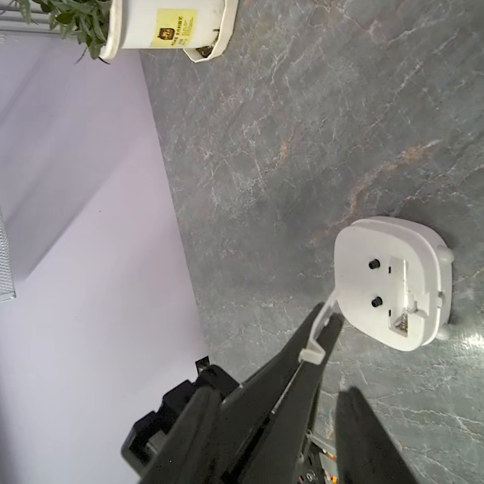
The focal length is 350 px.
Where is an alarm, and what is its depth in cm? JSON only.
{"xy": [392, 280], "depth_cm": 26.9}
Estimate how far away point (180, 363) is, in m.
0.75
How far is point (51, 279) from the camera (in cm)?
65.0
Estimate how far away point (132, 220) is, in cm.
73.9
